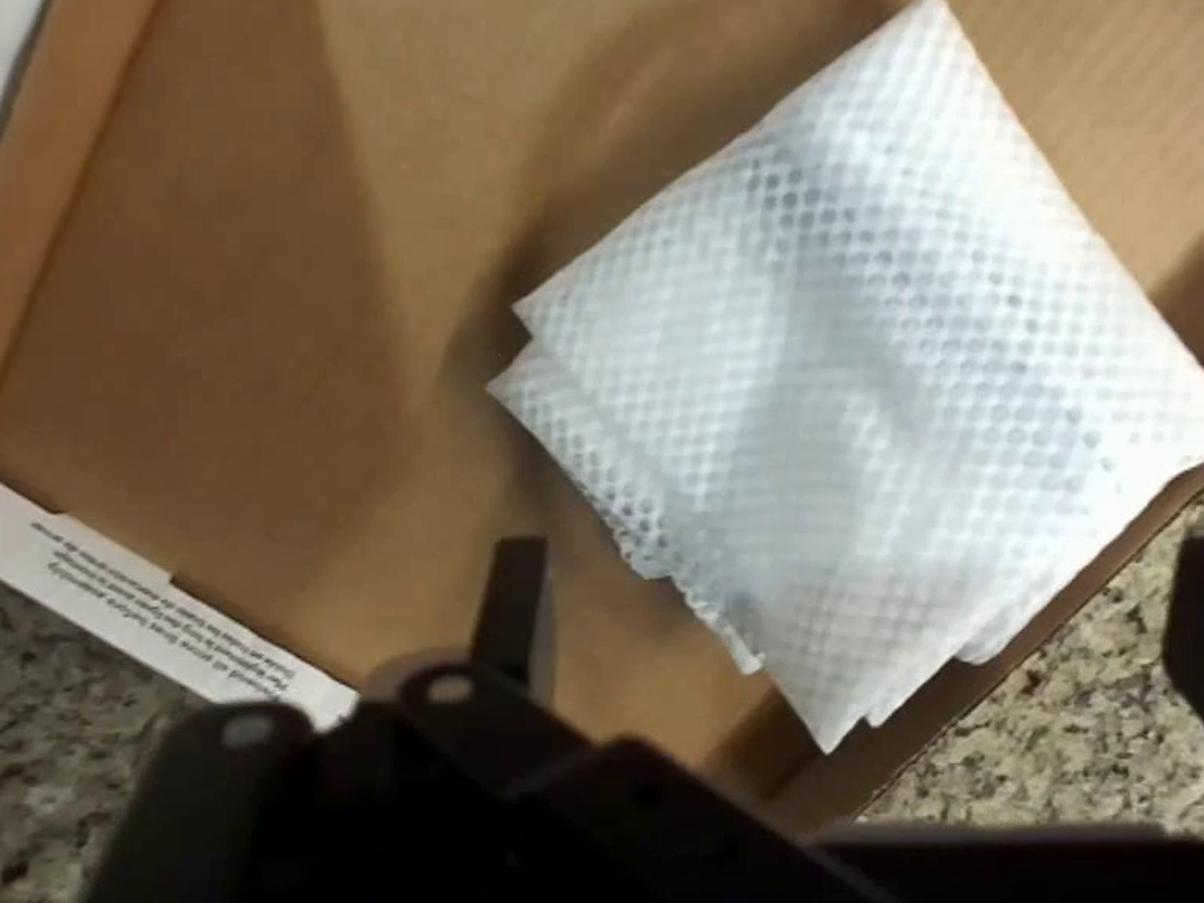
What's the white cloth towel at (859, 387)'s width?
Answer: ~0.164 meters
